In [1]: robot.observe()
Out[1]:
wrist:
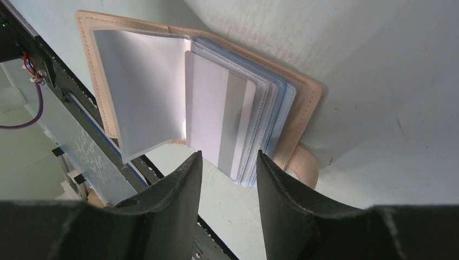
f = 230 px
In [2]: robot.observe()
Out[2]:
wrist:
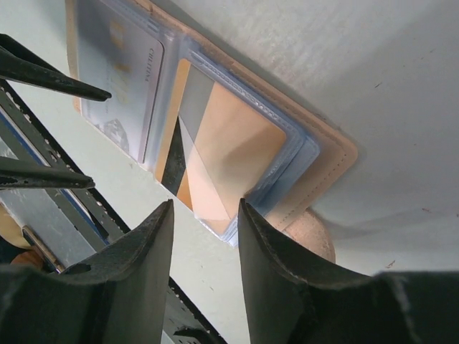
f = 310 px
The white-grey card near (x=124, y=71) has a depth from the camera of 15.7 centimeters.
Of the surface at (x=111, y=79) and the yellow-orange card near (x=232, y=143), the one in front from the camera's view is the yellow-orange card near (x=232, y=143).
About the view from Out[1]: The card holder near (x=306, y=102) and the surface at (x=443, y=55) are 5.6 centimeters apart.
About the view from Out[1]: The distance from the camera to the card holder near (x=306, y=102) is 12.4 centimeters.
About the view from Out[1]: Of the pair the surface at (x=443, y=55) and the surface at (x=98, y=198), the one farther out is the surface at (x=98, y=198).
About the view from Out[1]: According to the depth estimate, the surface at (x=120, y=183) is 46.1 centimeters from the camera.
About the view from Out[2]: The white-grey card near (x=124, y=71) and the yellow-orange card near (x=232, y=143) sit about 7.1 centimeters from each other.
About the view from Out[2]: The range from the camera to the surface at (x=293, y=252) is 8.7 centimeters.
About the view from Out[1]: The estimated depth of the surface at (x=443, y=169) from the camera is 9.9 centimeters.
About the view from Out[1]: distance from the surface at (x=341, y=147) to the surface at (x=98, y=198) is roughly 84.7 centimeters
